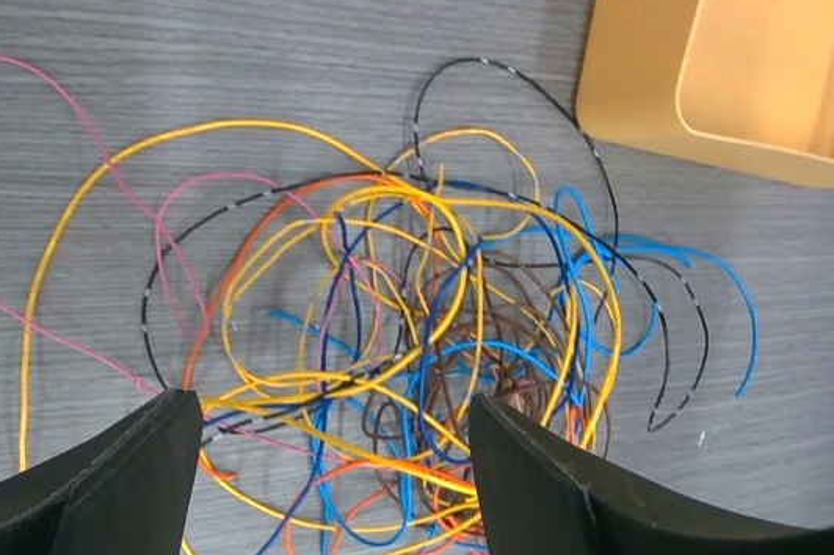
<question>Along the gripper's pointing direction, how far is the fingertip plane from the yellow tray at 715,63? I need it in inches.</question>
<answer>The approach depth from the fingertips to the yellow tray at 715,63 is about 8 in.</answer>
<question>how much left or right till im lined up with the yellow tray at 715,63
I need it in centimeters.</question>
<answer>In the left-right direction, the yellow tray at 715,63 is displaced from the claw by 19 cm to the right.</answer>
